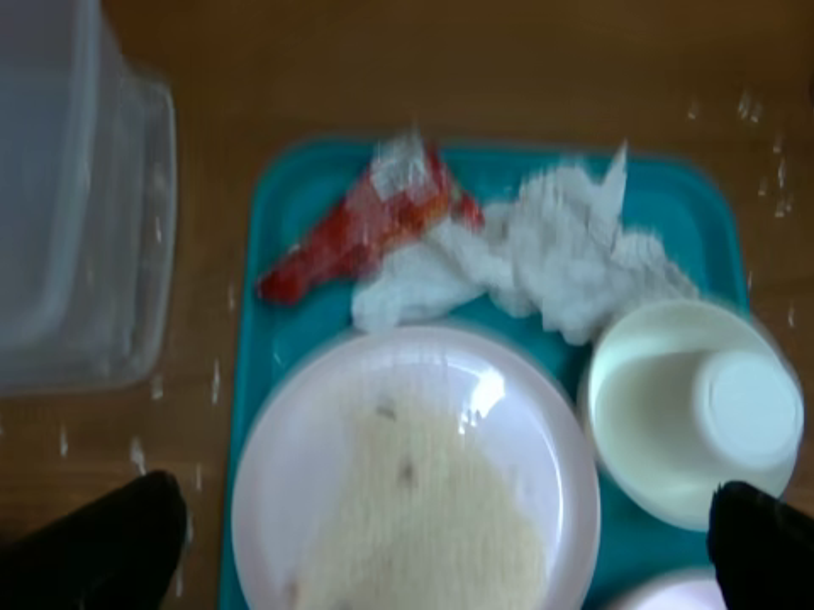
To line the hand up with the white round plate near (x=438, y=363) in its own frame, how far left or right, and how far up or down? Left 0.6 cm, down 9.2 cm
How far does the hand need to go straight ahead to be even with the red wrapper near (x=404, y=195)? 24.1 cm
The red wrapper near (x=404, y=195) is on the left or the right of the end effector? Left
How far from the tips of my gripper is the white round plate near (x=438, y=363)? 21.4 cm
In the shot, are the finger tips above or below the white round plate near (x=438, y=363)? Below
